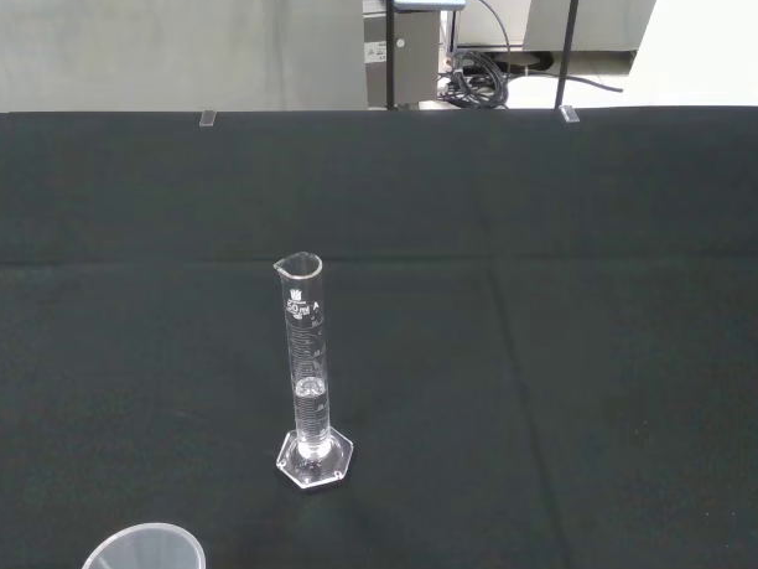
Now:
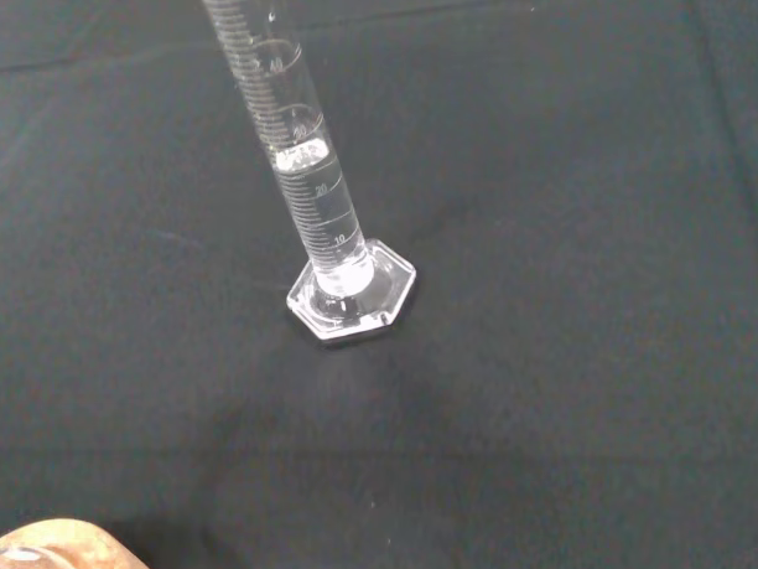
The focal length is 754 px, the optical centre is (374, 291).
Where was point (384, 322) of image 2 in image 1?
[338, 478]
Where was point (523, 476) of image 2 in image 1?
[425, 565]
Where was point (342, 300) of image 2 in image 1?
[311, 463]
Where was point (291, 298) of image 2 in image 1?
[279, 461]
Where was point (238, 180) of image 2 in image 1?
[222, 375]
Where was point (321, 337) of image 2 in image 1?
[302, 487]
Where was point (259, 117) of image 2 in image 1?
[295, 370]
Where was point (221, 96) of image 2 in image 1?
[194, 307]
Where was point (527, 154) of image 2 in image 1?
[408, 370]
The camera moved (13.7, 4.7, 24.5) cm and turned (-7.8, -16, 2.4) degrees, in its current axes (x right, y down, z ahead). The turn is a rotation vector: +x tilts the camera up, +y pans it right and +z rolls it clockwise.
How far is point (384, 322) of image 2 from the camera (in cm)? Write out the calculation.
Same point in image 1: (338, 478)
Lens distortion: small
With the camera's turn undone = (338, 478) rotated by (7.8, 16, -2.4) degrees = (556, 372)
Disparity in x = 556 - 384 = 172 px
Pixels from centre = 556 - 374 = 182 px
Depth = (focal length * move right - pixels from centre * move ahead) / disparity = (754 * 13.7 - 182 * 24.5) / 172 = (10329.8 - 4459) / 172 = 5870.8 / 172 = 34.1 cm
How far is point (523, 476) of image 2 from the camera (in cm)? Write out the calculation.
Same point in image 1: (425, 565)
Lens distortion: small
With the camera's turn undone = (425, 565) rotated by (7.8, 16, -2.4) degrees = (650, 459)
Disparity in x = 650 - 523 = 127 px
Pixels from centre = 650 - 374 = 276 px
Depth = (focal length * move right - pixels from centre * move ahead) / disparity = (754 * 13.7 - 276 * 24.5) / 127 = (10329.8 - 6762) / 127 = 3567.8 / 127 = 28.1 cm
